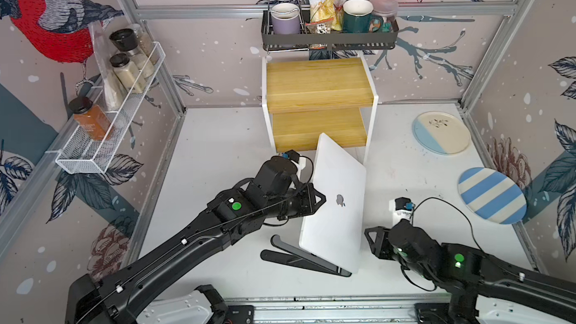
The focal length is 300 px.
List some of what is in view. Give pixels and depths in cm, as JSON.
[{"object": "tall black lid jar", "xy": [125, 40], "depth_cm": 78.9}, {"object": "clear plastic bag", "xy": [100, 31], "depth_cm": 74.4}, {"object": "blue striped plate", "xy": [487, 194], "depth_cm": 96.9}, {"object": "white wire spice rack", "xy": [98, 136], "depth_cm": 66.6}, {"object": "cream and blue plate", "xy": [440, 132], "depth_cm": 114.1}, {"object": "orange spice jar", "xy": [90, 117], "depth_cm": 66.8}]
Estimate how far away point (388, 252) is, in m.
0.693
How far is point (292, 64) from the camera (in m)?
0.906
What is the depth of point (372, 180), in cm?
100.9
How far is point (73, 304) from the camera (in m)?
0.403
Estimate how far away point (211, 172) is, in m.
1.026
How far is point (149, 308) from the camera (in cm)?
51.2
